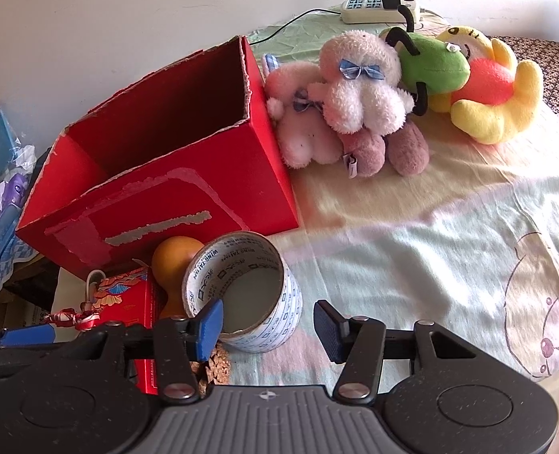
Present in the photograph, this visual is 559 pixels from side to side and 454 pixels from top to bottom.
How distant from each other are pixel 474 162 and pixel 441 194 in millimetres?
62

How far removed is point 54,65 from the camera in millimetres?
559

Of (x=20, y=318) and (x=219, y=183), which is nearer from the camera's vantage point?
(x=219, y=183)

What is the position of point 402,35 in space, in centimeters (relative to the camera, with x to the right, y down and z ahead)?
(11.7, -18.0, 22.2)

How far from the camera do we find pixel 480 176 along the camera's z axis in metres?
0.250

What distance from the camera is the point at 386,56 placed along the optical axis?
23.0 cm

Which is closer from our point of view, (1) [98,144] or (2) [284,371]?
(2) [284,371]

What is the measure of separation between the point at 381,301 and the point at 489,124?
19.8 centimetres

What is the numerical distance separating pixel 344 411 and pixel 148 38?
81.8 cm

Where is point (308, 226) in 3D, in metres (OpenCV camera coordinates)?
(0.028, -0.001, 0.281)

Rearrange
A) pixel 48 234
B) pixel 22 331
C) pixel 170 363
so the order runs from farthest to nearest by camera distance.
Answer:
1. pixel 48 234
2. pixel 22 331
3. pixel 170 363

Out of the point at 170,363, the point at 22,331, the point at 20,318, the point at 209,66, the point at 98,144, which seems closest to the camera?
the point at 170,363

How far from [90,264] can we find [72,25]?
0.666 metres

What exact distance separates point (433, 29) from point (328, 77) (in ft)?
1.285

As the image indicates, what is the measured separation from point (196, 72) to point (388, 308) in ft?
1.087

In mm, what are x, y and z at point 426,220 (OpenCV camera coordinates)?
(133, -6, 247)

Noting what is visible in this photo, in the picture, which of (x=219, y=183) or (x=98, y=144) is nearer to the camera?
(x=219, y=183)

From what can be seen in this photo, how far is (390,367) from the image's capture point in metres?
0.184

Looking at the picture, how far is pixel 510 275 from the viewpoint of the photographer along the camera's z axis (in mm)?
194

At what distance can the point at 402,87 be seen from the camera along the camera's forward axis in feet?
0.829

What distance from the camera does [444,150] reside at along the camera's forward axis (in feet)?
0.918

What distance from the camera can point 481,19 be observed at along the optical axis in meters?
0.562

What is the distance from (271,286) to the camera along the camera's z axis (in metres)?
0.260
